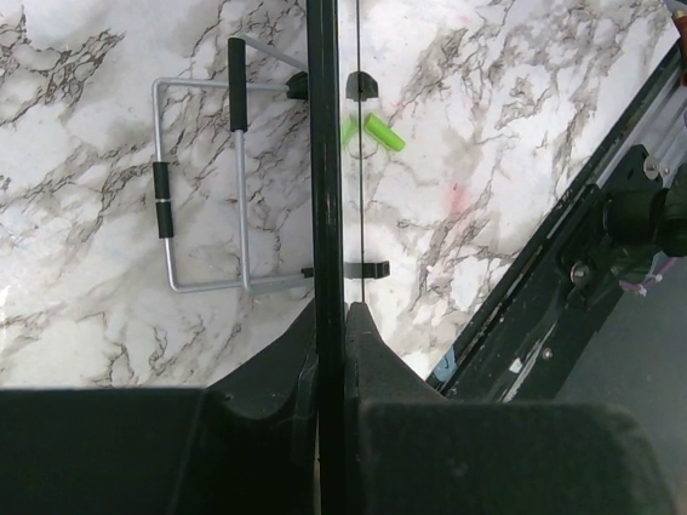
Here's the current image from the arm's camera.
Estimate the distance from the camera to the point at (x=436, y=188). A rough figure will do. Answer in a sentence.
Looking through the camera, the point at (x=436, y=188) is about 45 centimetres away.
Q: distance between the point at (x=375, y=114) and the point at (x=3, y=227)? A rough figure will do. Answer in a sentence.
The distance separating the point at (x=375, y=114) and the point at (x=3, y=227) is roughly 29 centimetres.
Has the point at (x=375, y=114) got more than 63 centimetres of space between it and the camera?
No
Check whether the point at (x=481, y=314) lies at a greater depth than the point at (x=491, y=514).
Yes
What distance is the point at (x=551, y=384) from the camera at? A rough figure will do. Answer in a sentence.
Along the camera's viewing axis, the point at (x=551, y=384) is 52 centimetres out.
